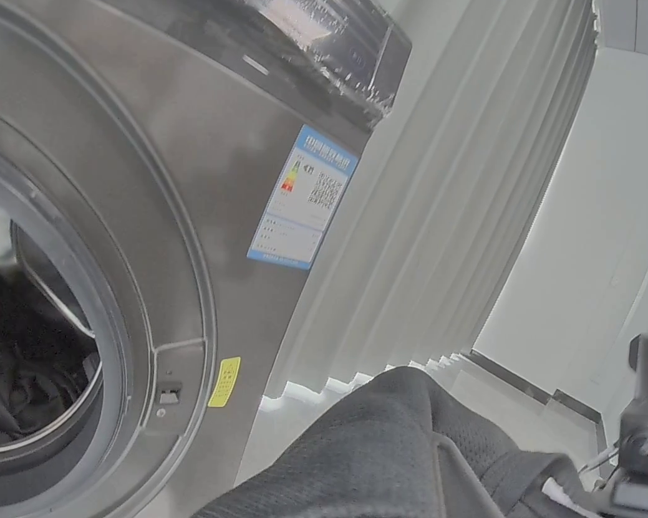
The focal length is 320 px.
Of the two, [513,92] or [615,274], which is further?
[615,274]

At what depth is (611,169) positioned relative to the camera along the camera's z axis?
5.634ft

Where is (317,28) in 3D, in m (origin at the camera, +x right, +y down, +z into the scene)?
(-0.012, -0.161, 0.203)

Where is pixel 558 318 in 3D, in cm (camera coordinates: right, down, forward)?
(167.0, 43.4, 190.7)

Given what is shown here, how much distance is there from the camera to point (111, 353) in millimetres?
222

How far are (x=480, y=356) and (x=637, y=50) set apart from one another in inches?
114.65

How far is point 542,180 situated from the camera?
1.865m

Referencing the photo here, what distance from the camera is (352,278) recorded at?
3.459 feet

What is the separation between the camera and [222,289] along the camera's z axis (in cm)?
25.6

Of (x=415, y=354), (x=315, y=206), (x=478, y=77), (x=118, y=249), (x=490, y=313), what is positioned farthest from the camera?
(x=490, y=313)

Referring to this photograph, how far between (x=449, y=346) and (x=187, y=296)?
1963mm

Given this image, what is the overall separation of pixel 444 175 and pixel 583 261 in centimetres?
160.6

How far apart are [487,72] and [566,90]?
1.199m

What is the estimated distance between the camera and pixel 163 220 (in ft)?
0.699

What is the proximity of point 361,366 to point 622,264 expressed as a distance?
197.9cm

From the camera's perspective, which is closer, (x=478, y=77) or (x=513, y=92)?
(x=478, y=77)

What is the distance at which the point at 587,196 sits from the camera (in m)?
1.828

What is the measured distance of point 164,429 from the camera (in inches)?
10.66

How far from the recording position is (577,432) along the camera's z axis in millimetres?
1481

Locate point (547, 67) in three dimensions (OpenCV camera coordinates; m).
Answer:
(1.119, -1.049, 1.286)

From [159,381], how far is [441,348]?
180.9 cm

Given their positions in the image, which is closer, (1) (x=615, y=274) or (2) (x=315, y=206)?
(2) (x=315, y=206)

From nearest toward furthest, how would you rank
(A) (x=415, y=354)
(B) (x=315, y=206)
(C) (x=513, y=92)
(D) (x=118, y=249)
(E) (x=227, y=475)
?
(D) (x=118, y=249) < (B) (x=315, y=206) < (E) (x=227, y=475) < (C) (x=513, y=92) < (A) (x=415, y=354)
